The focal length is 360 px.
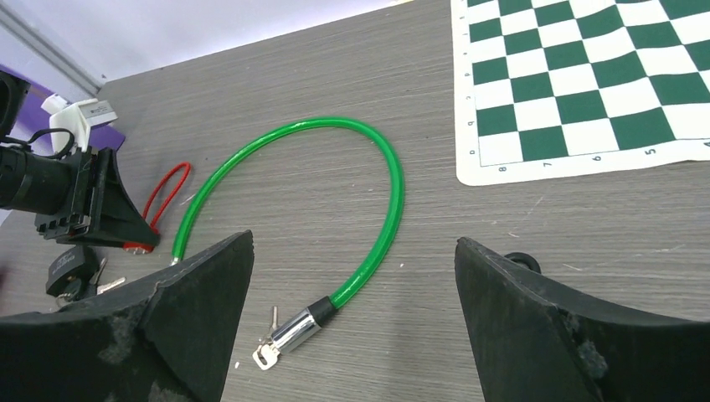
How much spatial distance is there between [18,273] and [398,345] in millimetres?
583

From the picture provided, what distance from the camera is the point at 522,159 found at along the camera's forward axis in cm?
32.9

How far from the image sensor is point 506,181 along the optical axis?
12.72 inches

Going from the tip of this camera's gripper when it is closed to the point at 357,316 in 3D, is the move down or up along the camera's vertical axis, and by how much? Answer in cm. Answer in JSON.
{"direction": "down", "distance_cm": 8.0}

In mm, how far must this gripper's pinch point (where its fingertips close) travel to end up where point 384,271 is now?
180

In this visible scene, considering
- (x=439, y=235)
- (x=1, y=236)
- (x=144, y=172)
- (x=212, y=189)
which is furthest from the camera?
(x=1, y=236)

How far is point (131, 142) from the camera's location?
0.612 m

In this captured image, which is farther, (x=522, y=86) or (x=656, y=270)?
(x=522, y=86)

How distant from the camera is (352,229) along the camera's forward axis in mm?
356

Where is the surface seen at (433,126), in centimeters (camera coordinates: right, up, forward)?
(8.2, 8.2, 38.9)

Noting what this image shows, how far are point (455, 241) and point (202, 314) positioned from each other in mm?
245

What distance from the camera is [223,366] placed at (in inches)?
4.78

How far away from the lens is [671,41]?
0.335 m

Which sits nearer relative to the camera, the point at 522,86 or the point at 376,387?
the point at 376,387

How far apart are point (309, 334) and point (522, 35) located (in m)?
0.393

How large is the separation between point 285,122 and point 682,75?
0.418 metres

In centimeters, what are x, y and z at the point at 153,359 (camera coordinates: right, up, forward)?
(-4.5, -3.5, 8.0)

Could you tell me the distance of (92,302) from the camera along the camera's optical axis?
79 millimetres

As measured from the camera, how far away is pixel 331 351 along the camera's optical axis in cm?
30.0

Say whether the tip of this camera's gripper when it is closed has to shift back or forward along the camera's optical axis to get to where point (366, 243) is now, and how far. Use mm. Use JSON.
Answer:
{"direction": "forward", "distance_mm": 194}

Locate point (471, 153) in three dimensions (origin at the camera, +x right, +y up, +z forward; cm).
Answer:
(11.1, 4.7, 35.1)

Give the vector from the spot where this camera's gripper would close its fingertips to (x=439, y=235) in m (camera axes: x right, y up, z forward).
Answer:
(0.076, -0.013, 0.171)

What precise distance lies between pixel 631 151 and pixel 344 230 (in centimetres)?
25.7

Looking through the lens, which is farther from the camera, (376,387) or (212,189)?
(212,189)

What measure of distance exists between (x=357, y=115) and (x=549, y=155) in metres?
0.220

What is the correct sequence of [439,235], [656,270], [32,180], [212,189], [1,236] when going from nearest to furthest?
[656,270]
[439,235]
[32,180]
[212,189]
[1,236]

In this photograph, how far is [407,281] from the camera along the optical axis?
1.014ft
